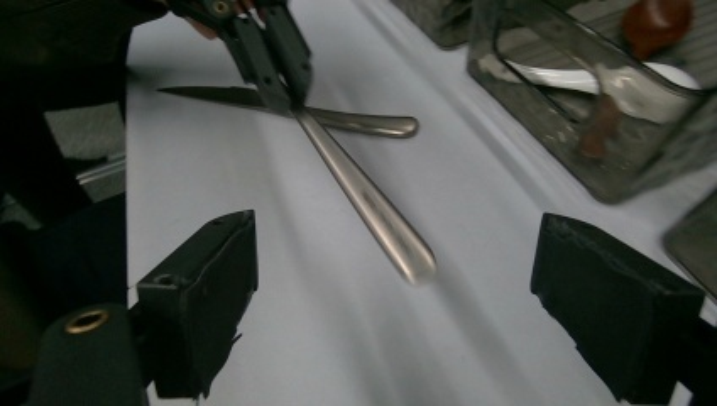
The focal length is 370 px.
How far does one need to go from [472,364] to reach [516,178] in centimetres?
11.2

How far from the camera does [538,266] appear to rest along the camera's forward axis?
3.71 inches

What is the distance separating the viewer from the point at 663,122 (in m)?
0.152

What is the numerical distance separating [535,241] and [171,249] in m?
0.209

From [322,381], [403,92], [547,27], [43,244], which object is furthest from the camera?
[43,244]

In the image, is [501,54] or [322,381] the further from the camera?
[501,54]

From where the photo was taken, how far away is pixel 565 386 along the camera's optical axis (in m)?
0.154

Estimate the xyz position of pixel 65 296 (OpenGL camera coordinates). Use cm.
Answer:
(-23.3, -7.5, -29.0)

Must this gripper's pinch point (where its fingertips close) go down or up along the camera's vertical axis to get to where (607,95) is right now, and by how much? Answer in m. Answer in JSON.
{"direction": "up", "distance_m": 0.057}

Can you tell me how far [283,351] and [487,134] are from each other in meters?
0.181

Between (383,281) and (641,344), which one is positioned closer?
(641,344)

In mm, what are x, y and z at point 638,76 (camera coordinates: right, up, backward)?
(118, 53, -153)

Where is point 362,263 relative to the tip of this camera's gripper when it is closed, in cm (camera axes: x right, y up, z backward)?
(-0.6, -2.6, -8.8)

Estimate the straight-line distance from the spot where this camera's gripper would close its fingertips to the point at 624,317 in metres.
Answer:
0.062

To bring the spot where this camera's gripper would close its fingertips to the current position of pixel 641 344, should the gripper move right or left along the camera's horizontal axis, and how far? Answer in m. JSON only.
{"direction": "right", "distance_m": 0.041}

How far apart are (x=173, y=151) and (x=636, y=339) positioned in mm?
287

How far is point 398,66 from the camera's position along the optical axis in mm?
297

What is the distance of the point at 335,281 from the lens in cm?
19.6

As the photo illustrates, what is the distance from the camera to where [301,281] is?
0.650 feet

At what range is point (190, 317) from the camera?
0.204 feet

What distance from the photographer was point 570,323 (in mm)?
82

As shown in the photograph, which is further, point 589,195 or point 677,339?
point 589,195

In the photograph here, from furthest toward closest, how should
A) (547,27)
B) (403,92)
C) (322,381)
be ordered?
(403,92) > (547,27) > (322,381)

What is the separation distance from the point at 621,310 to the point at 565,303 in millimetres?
16

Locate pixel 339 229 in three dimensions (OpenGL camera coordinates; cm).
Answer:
(-1.1, -1.5, -21.5)

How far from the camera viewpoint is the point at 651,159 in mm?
172

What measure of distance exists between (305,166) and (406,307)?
11.6 centimetres
